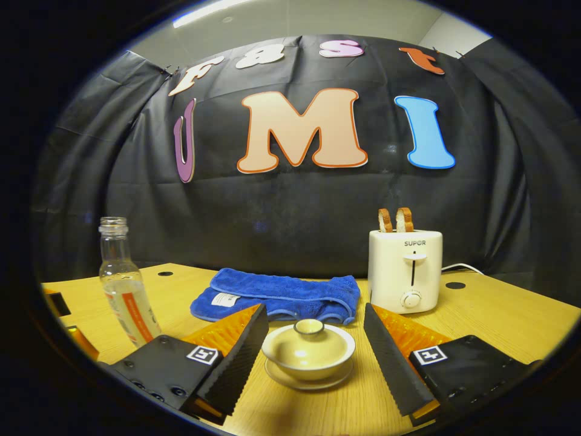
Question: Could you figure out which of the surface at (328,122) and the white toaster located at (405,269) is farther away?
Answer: surface at (328,122)

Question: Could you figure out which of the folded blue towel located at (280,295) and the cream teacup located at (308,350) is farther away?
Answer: folded blue towel

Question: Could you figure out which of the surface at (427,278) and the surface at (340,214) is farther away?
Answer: surface at (340,214)

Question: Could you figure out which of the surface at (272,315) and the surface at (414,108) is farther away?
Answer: surface at (414,108)

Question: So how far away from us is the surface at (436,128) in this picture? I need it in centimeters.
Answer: 41.5

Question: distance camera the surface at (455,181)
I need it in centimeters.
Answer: 40.2

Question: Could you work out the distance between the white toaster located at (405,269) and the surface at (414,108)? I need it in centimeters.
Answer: 57.9

